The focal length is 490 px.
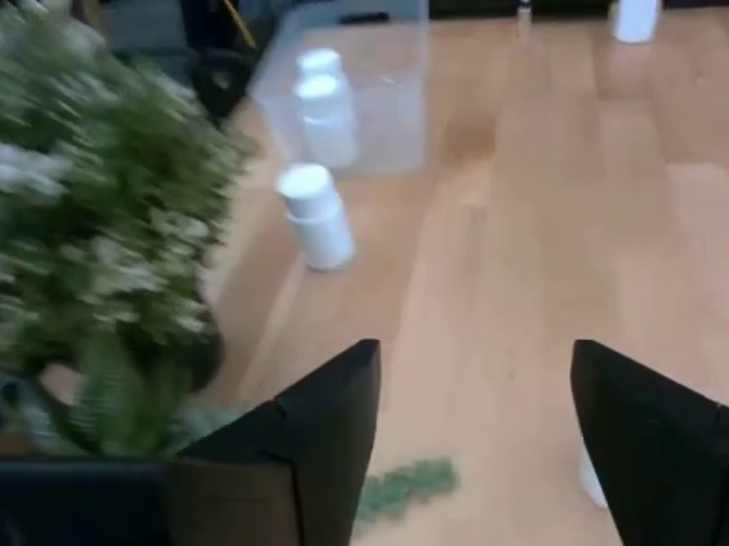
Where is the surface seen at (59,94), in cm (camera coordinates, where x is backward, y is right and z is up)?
(-19.4, -11.1, 6.6)

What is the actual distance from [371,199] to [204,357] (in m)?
0.185

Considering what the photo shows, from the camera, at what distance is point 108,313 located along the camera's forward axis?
19.6 cm

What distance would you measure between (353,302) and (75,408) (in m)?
0.182

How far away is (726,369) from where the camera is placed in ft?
0.832

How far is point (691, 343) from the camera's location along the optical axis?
0.268 metres

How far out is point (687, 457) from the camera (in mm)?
59

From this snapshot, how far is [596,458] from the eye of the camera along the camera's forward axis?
86mm

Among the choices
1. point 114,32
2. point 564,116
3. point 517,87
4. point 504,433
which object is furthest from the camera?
point 114,32

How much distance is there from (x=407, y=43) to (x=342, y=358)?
21.52 inches

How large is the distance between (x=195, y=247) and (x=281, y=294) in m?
0.147

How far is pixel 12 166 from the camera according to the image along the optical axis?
172 millimetres

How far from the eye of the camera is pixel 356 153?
42.6 cm

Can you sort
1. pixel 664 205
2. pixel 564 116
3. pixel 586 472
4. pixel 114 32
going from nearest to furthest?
pixel 586 472 → pixel 664 205 → pixel 564 116 → pixel 114 32

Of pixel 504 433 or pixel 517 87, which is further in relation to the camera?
pixel 517 87

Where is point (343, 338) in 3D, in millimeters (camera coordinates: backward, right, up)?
(-324, -12, -43)

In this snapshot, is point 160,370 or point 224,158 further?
point 224,158

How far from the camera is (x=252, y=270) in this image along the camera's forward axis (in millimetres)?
388

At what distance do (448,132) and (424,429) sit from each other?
0.975 ft

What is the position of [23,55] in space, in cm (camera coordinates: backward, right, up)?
(-19.4, -12.4, 8.0)

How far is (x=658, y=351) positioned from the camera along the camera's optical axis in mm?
270

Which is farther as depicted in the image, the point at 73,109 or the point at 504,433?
the point at 504,433

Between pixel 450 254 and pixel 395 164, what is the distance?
11.5 centimetres
